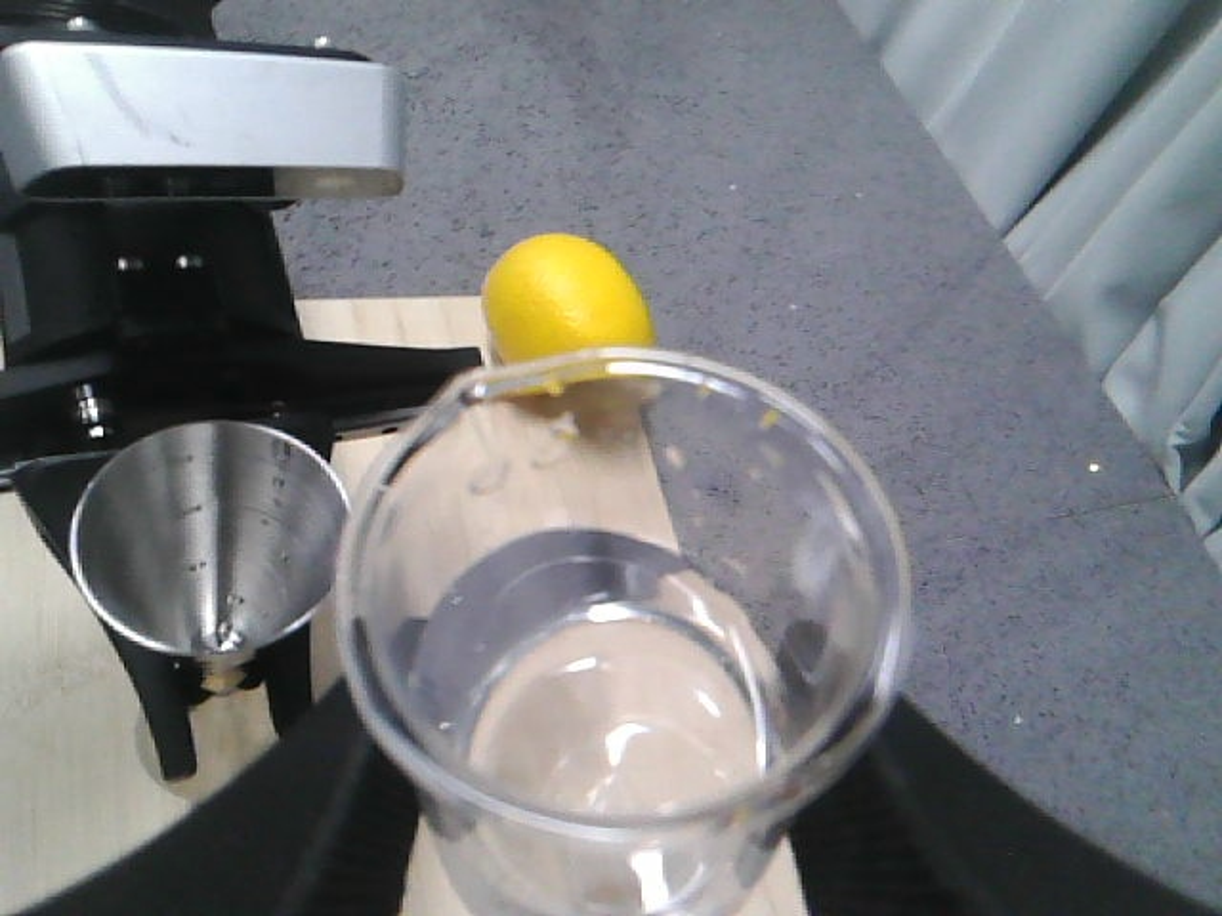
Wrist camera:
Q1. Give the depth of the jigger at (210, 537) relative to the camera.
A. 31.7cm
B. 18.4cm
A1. B

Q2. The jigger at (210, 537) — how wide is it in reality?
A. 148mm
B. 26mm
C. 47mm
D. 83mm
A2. C

